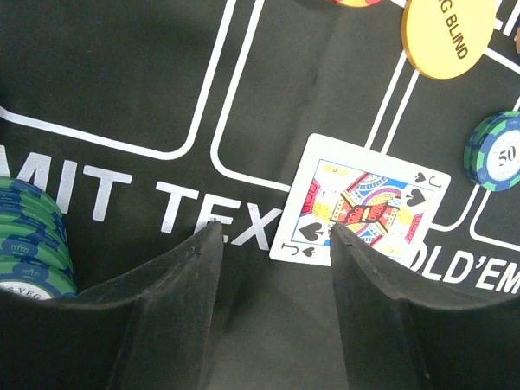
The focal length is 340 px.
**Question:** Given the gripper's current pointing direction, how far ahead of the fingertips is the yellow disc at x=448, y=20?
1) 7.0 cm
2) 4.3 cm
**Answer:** 1

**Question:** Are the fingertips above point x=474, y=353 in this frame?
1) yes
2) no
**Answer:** 1

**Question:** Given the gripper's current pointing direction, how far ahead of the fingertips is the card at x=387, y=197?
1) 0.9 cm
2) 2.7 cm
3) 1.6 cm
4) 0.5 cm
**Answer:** 2

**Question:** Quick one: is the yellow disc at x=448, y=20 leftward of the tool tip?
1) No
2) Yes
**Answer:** 1

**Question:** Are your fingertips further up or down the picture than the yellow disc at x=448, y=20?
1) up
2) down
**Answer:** 2

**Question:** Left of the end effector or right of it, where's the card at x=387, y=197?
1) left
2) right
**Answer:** 2

